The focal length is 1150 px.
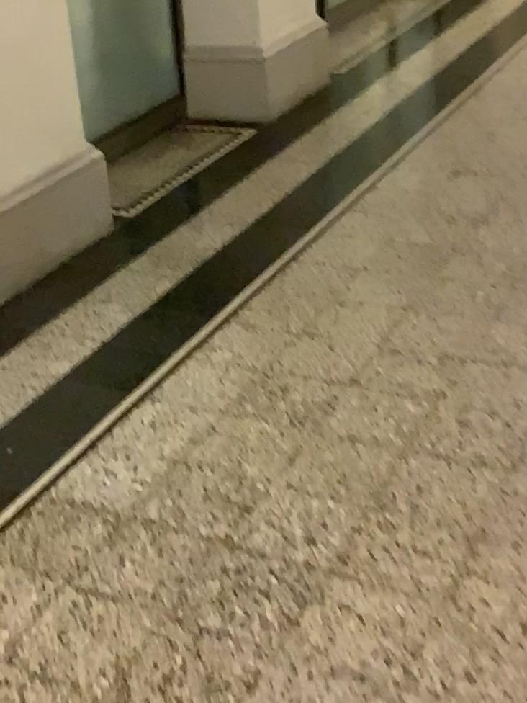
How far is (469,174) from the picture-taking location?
11.8 ft

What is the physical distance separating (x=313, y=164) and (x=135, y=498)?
189 centimetres

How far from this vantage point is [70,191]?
331cm

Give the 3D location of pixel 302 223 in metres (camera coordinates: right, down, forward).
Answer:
(0.11, -0.37, 3.34)

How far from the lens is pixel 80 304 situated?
9.72 feet

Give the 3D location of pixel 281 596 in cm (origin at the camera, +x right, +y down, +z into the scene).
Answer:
(3, 40, 194)

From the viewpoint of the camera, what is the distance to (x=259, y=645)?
6.02 feet

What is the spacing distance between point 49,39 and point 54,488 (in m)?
1.50

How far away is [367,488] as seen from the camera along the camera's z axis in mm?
2190

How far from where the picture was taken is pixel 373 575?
1973 millimetres

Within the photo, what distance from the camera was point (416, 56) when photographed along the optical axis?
4.92 meters

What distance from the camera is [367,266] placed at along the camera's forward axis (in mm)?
3047

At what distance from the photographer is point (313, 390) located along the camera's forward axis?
2.51 meters

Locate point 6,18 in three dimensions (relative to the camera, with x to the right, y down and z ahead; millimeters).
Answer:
(-688, -890, 2983)
